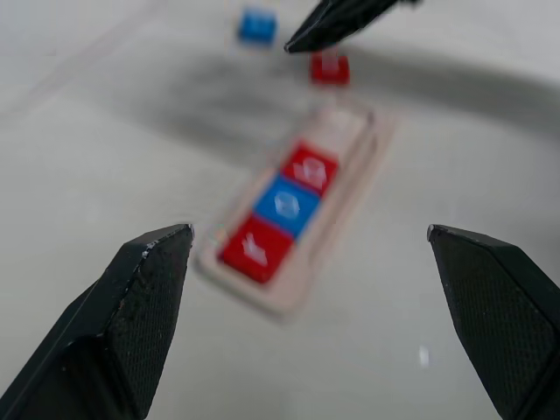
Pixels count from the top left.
Q1. Looking at this photo, is pixel x=305, y=131 or pixel x=192, y=194 farther from where the picture was taken?
A1. pixel x=305, y=131

Q2. Where in the image do you see a blue tile, and how far from the camera (in centimetres)?
A2. x=256, y=24, 29.7 cm

Q3. How much distance separates the camera from pixel x=234, y=297 (centimetres)? Just the number.
A3. 17.4

